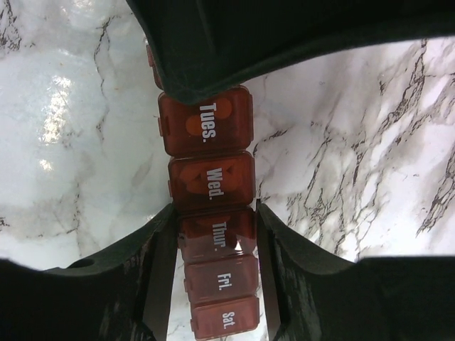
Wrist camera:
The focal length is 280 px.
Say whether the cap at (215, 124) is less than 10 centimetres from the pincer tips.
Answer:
Yes.
